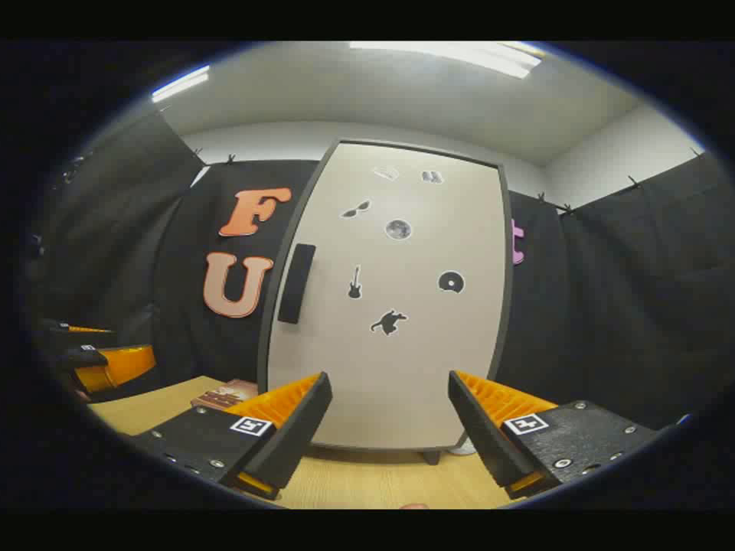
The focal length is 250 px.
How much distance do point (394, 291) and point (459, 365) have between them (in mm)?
174

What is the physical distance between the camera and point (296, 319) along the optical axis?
0.344 metres

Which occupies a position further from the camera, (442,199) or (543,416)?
(442,199)

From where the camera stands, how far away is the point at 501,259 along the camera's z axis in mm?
386

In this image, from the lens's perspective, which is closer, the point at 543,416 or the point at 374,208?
the point at 543,416

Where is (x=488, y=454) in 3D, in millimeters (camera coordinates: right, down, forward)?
(48, 84, 63)

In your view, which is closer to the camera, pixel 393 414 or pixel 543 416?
pixel 543 416

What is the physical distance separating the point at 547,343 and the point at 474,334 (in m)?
0.823

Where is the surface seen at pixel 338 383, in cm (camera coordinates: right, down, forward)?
(-4.9, 19.2, 34.6)

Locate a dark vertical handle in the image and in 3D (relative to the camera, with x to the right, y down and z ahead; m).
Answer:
(296, 283), at (-0.107, 0.013, 0.356)

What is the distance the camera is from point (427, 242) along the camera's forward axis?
39.7 cm

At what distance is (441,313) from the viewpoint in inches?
14.51

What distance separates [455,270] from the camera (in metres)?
0.384

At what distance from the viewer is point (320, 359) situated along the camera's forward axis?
35.2 centimetres

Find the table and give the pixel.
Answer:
(371,482)

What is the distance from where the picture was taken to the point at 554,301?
0.878m

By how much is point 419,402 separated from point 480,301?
21.7 centimetres

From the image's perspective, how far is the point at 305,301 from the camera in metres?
0.370

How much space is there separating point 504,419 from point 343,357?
0.302 metres
